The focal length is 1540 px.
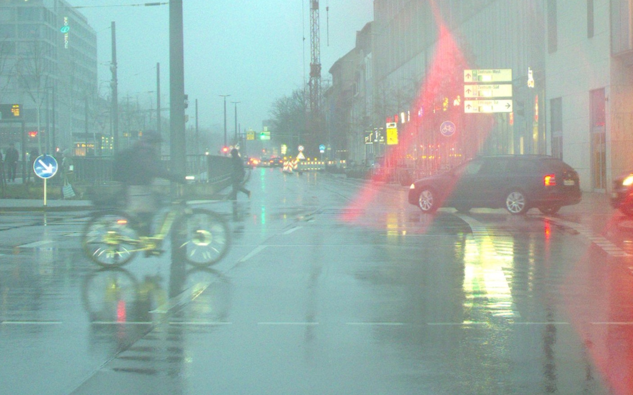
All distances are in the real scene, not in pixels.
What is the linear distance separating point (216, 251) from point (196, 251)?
251mm

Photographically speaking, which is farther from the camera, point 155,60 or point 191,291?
point 155,60

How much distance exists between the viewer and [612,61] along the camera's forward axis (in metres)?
52.3

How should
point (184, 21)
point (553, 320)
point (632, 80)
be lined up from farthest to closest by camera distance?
point (553, 320) → point (632, 80) → point (184, 21)

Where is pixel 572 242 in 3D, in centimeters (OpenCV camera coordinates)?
(937, 163, 5631)

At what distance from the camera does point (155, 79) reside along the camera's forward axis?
39.8 meters

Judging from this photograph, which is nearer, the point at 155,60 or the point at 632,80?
the point at 155,60

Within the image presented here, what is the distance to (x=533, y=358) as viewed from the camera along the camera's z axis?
56278 millimetres

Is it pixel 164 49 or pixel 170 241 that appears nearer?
pixel 170 241

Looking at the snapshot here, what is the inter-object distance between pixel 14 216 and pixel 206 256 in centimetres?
2156

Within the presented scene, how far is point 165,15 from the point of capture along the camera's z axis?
39.6 m

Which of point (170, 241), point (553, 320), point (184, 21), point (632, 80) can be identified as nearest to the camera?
point (170, 241)

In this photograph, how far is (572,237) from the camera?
2217 inches

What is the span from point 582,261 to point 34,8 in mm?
25066

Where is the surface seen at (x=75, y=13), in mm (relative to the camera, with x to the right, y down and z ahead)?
(-6135, -4643, 39385)

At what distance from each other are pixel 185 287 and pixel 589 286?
38.9 m

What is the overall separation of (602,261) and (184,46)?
18.8m

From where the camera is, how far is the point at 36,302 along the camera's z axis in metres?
39.4

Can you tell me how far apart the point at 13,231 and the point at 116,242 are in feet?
70.0

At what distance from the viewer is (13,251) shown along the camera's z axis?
39.4 meters

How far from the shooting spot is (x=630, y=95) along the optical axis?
50.5 meters

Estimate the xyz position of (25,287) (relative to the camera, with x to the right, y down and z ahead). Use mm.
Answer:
(-7366, 2271, 39400)

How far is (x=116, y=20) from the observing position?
39402 mm
